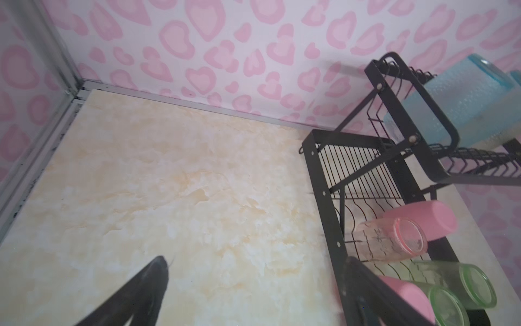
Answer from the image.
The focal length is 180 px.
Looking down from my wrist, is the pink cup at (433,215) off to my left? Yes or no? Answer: no
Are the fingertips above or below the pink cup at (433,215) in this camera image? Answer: below
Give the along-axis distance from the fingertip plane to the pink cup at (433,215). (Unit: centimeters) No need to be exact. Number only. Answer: 21
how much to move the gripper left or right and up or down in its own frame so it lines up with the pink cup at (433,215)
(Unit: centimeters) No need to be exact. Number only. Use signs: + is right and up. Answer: (35, -15)
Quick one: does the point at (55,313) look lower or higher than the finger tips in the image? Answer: lower
